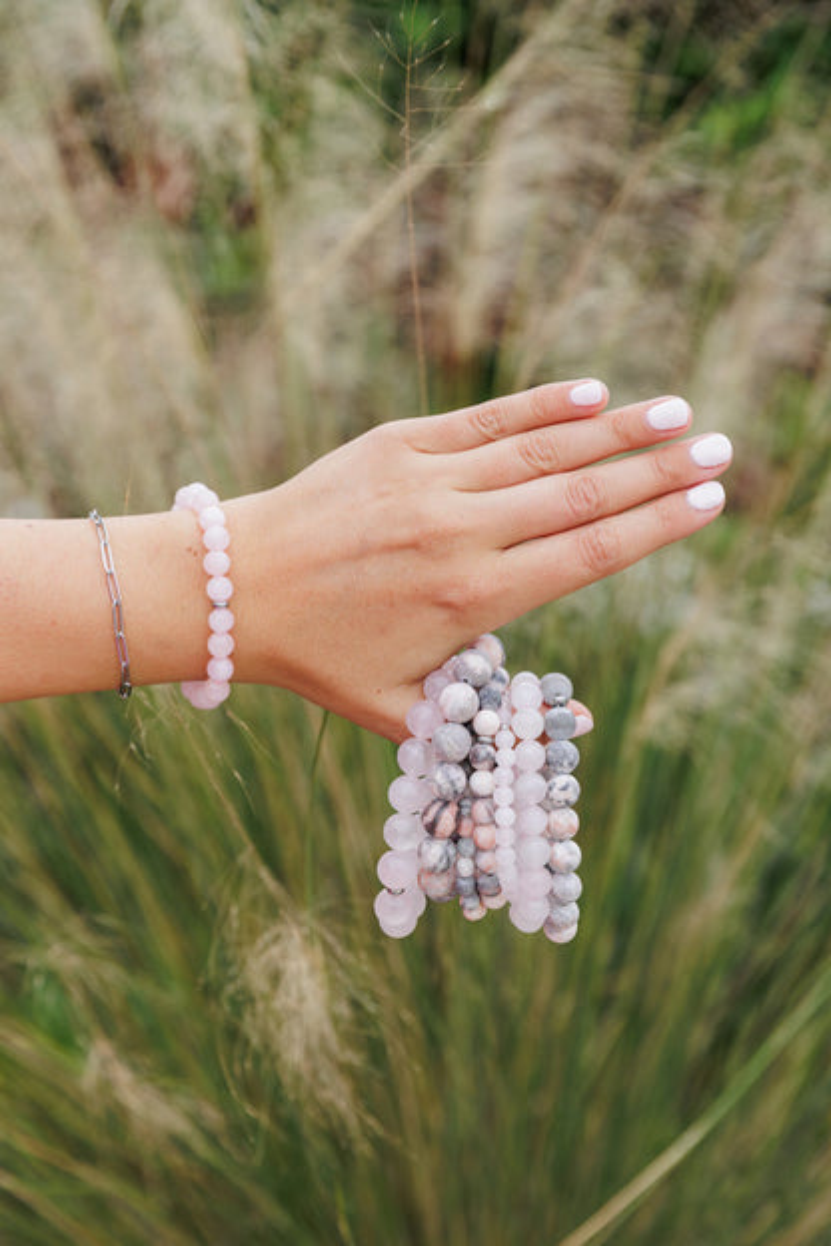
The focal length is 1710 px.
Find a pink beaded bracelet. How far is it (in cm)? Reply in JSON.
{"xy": [214, 594], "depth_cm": 55.8}
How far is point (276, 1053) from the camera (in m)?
0.665
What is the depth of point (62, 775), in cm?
73.0
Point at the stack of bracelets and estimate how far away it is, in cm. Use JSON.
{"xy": [484, 799], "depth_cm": 55.3}
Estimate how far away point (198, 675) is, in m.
0.580
